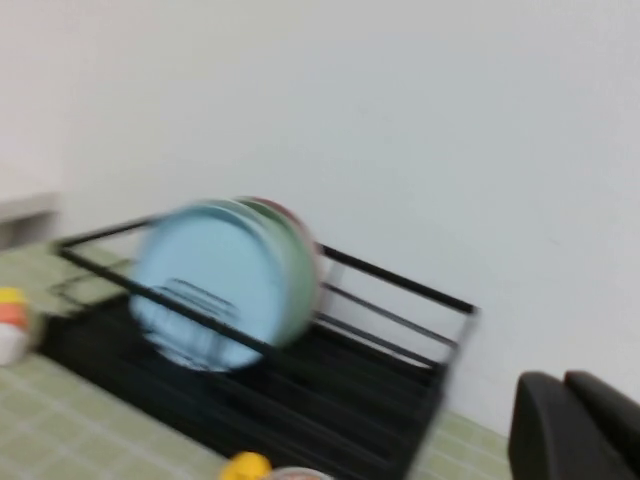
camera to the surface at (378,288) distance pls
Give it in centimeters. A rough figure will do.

79

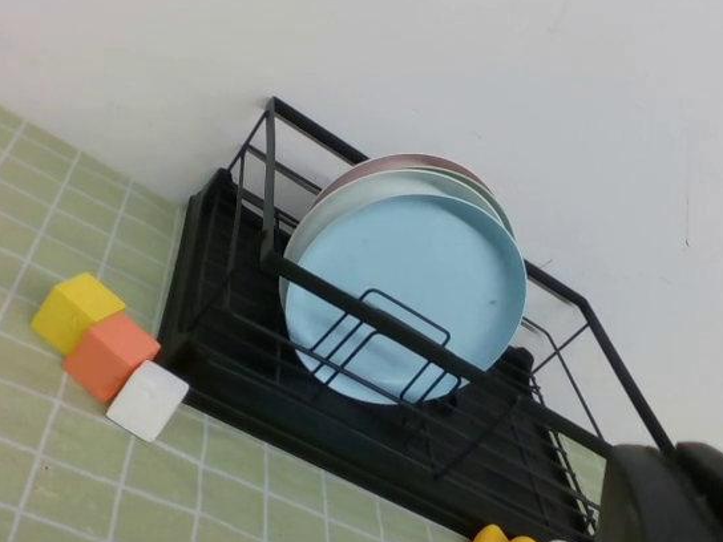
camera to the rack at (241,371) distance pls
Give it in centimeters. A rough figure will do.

57

